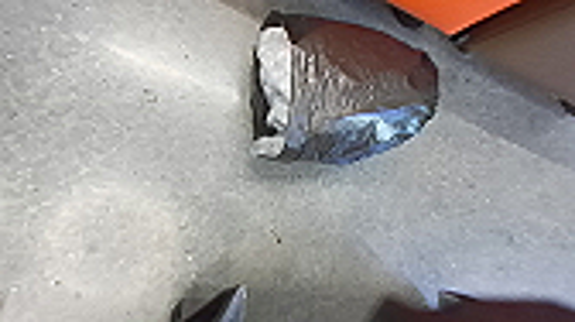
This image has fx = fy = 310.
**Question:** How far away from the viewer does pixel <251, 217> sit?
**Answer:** The camera is 669 millimeters from pixel <251, 217>.

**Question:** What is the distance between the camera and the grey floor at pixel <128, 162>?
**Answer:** Somewhere near 602 millimeters.

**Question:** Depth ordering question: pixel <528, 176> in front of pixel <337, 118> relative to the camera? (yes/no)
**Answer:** No.

